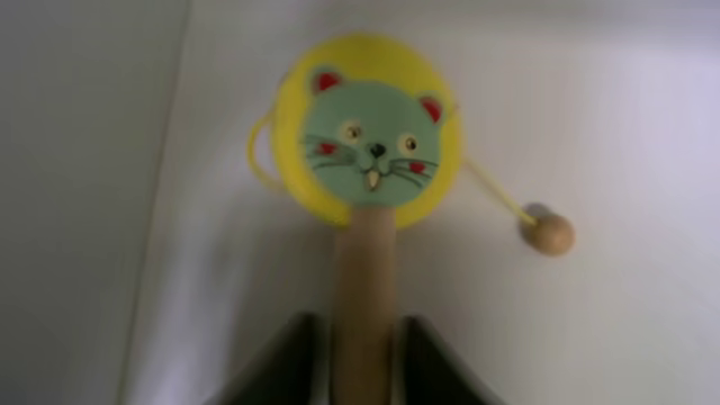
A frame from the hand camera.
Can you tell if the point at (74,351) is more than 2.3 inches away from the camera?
Yes
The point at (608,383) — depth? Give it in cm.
Approx. 12.3 centimetres
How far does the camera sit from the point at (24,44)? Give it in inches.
Approx. 4.9 inches
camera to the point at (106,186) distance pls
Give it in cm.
Approx. 12.0 centimetres
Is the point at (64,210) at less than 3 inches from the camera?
No
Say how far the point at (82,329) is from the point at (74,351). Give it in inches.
Approx. 0.3 inches
